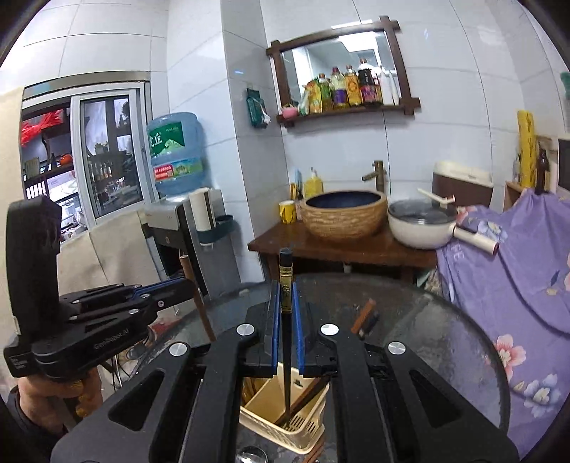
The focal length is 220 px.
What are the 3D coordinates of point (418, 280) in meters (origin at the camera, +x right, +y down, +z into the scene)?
(0.488, 0.186, 0.684)

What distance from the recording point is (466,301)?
18.76 inches

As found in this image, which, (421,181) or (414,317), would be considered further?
(421,181)

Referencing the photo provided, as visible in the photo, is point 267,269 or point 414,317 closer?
point 414,317

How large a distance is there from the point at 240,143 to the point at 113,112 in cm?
77.3

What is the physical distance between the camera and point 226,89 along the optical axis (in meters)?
0.82

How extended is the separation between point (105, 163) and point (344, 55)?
1.38 meters

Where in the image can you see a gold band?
[286,281]

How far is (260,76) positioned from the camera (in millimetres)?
992

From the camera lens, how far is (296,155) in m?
1.22

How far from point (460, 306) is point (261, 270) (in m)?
0.91

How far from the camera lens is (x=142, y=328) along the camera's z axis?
0.10 m

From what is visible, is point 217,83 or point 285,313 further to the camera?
point 217,83

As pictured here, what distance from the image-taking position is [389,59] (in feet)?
2.51

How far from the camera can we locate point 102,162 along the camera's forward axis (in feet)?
2.60

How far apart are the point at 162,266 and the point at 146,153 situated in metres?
0.64

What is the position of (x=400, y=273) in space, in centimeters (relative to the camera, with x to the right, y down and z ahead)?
(42.6, 15.9, 71.7)

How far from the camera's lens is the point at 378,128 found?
94.3cm
